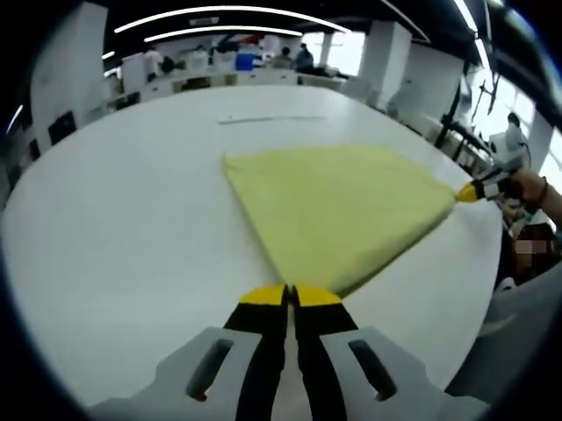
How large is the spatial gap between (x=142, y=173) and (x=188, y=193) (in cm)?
11.3

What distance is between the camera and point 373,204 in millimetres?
215

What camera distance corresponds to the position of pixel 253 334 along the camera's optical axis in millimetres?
61

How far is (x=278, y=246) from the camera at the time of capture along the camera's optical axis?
159mm

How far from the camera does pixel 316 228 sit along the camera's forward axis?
0.18 meters

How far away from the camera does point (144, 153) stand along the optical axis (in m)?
0.26

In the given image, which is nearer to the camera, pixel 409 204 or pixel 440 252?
pixel 440 252

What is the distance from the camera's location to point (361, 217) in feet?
0.64

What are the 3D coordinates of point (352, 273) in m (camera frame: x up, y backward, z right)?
(-0.057, -0.146, 0.055)

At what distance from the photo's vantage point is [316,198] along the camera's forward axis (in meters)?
0.21

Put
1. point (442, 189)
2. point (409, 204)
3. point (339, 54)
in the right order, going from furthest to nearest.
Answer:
1. point (339, 54)
2. point (442, 189)
3. point (409, 204)

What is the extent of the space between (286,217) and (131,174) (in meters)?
0.26

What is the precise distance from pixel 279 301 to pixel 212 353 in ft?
0.16

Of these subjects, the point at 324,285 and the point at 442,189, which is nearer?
the point at 324,285

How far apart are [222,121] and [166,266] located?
35.6 centimetres

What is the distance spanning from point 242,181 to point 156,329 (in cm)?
18.9

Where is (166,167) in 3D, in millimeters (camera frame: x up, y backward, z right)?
(58, -238, -186)

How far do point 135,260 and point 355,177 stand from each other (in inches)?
11.46

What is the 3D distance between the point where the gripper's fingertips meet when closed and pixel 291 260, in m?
0.03

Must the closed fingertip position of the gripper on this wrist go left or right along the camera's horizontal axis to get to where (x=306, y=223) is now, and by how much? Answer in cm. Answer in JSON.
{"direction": "right", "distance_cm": 2.1}

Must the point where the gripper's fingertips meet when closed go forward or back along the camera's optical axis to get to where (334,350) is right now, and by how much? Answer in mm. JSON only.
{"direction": "back", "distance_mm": 73}

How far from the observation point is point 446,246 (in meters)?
0.18

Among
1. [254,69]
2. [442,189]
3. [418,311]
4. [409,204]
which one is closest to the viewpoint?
[418,311]

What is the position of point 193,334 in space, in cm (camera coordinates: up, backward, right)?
(-9.5, -10.0, -7.0)

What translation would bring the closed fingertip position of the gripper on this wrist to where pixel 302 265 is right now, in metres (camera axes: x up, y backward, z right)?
(0.003, -0.021, 0.014)

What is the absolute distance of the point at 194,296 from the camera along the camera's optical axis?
12.2 cm

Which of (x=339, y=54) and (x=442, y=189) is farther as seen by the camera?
(x=339, y=54)
